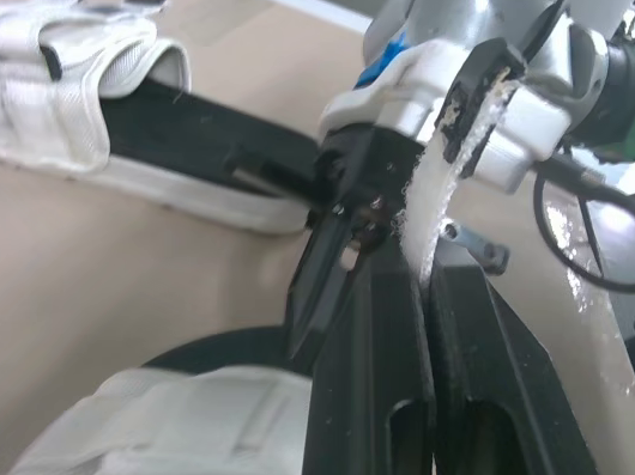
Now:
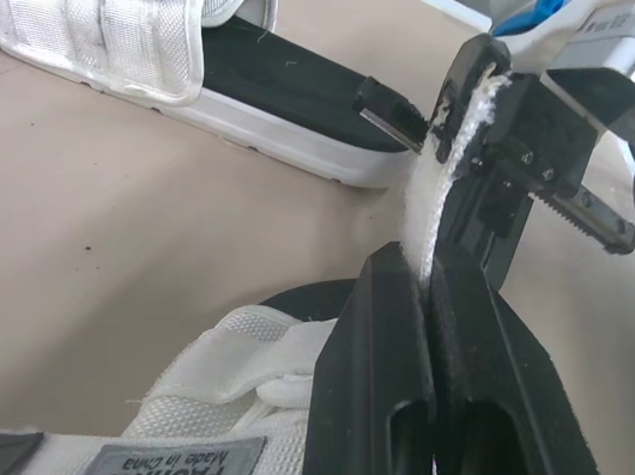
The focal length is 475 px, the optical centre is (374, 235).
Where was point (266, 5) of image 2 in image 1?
[179, 68]
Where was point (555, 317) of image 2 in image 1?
hidden
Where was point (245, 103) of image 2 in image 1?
[151, 166]
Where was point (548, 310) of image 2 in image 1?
hidden
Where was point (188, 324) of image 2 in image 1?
[85, 387]
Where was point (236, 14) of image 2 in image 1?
[150, 80]
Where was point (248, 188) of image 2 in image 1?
[160, 246]
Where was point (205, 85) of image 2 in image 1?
[113, 153]
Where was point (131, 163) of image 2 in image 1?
[43, 234]
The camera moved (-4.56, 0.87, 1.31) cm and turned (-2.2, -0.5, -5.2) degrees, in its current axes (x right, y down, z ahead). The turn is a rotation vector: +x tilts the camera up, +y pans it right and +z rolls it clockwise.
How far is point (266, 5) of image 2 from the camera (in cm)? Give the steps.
In image 1: (179, 68)
Lens distortion: small
Corrected for the turn = (179, 68) rotated by (2.2, 0.5, 5.2) degrees = (198, 31)
Disparity in x = 198 - 266 = -68 px
Pixels from centre = 198 - 374 = -176 px
Depth = (focal length · move right - pixels from centre · move ahead) / disparity = (475 · (-4.56) - (-176) · 1.31) / (-68) = (-2166 - (-230.56)) / (-68) = -1935.44 / (-68) = 28.5 cm
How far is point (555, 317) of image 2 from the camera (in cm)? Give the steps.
In image 1: hidden, so can't triangulate
Estimated depth ≈ 25.3 cm
